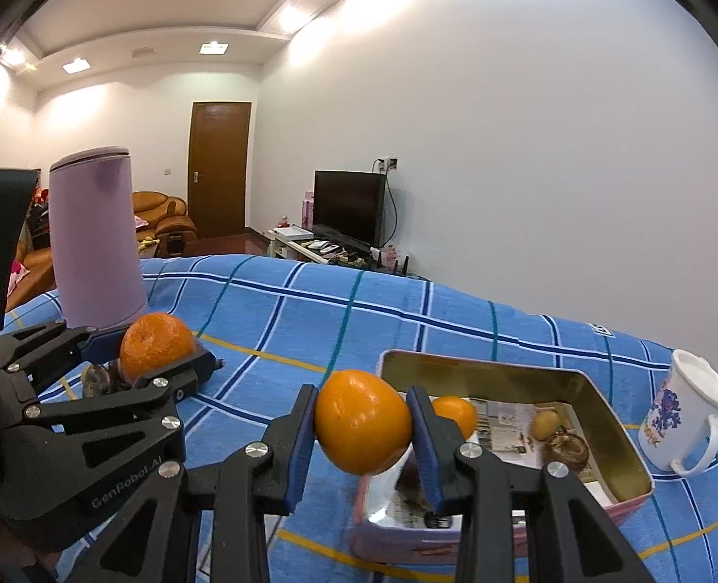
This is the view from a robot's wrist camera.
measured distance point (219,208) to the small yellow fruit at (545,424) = 460 cm
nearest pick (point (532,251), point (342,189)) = point (532,251)
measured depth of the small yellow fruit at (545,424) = 19 cm
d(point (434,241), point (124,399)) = 159 cm
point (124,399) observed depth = 8 cm
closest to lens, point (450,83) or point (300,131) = point (450,83)
